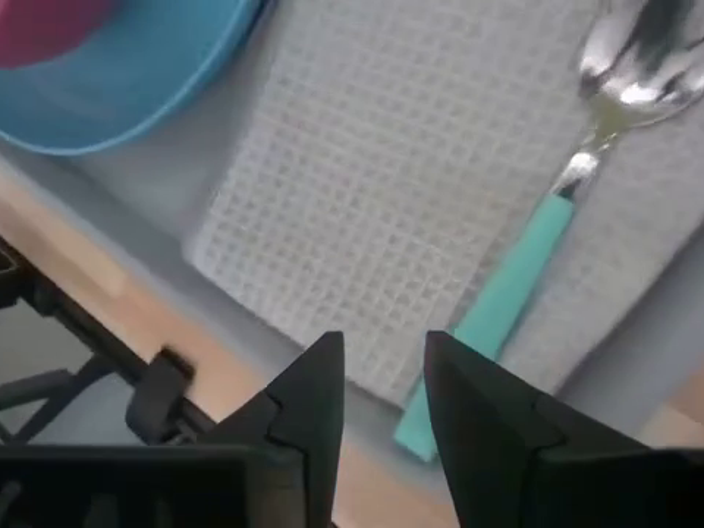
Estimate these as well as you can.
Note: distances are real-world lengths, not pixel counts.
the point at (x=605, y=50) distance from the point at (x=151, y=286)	216 millimeters
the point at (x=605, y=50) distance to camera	153 millimeters
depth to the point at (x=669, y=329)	164 millimeters
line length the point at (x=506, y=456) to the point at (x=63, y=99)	284 millimeters
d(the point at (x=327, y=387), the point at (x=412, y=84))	139 millimeters
